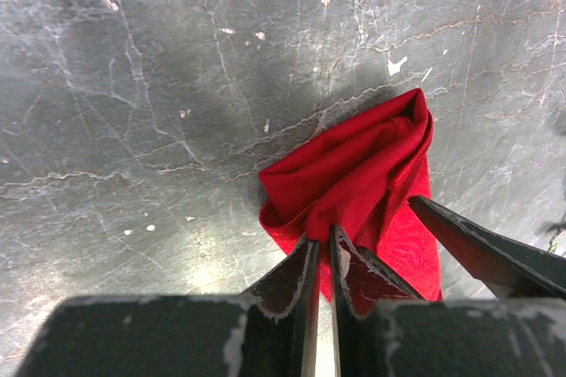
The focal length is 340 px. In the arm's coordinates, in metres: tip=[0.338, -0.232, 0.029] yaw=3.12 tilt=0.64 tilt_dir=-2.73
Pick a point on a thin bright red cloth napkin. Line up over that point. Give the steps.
Thin bright red cloth napkin: pixel (344, 181)
Spot straight below the gripper: (301, 208)
Gap right in the image ≈ 0.009 m
Gap up in the image ≈ 0.024 m
Image right, in the arm's axes = (cos(yaw), sin(yaw)) = (cos(3.12), sin(3.12)) = (-1.000, 0.022)
Image up, in the arm's axes = (-sin(yaw), cos(yaw)) = (-0.022, -1.000)
Move = gap right × image right + gap up × image up = 0.009 × (-1.000, 0.022) + 0.024 × (-0.022, -1.000) = (-0.010, -0.024) m
New position = tip + move = (0.338, -0.232) + (-0.010, -0.024) = (0.328, -0.256) m
Length of the move = √((-0.010)² + (-0.024)²) = 0.026 m
Lined up to begin with (within 0.02 m)? 0.026 ≥ 0.02, so no
